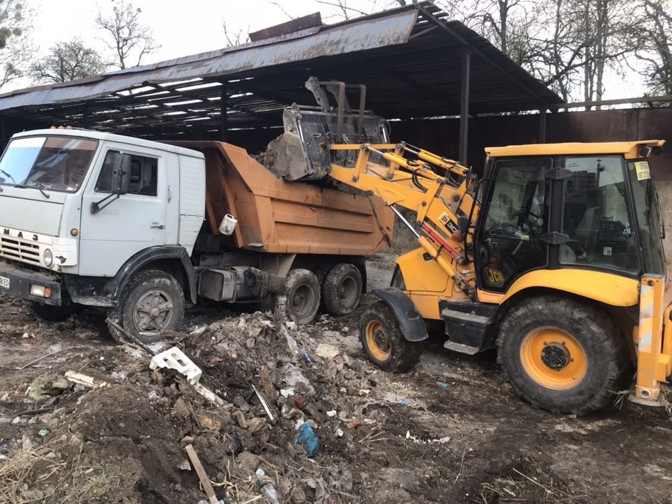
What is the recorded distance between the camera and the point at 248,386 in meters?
3.98

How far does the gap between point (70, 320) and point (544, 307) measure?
5050 mm

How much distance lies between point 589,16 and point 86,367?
14879 mm

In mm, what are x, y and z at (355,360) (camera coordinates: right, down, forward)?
(211, 1154, 5418)

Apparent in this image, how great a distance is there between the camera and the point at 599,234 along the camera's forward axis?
158 inches

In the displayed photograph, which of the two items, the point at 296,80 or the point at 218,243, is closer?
the point at 218,243

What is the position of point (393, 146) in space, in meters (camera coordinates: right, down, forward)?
(0.65, -1.20, 5.80)

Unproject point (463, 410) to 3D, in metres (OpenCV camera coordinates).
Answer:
(1.08, 1.35, 4.34)

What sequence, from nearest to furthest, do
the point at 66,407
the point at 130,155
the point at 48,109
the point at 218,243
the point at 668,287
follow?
the point at 66,407 → the point at 668,287 → the point at 130,155 → the point at 218,243 → the point at 48,109

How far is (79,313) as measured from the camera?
20.1 feet

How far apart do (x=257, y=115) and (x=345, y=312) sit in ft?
21.7

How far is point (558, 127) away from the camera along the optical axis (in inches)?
387

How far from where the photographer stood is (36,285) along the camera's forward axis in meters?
4.72

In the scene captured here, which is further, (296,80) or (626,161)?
(296,80)

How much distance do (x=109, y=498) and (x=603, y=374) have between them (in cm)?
341

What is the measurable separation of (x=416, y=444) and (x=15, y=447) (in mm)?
2555

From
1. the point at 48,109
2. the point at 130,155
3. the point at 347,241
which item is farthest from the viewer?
the point at 48,109

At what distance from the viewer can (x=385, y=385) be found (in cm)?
485

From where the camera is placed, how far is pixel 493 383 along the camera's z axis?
497cm

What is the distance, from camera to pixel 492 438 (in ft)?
12.5

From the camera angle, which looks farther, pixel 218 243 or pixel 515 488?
pixel 218 243

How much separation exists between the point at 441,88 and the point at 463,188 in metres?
4.59

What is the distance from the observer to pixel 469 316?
4.73m
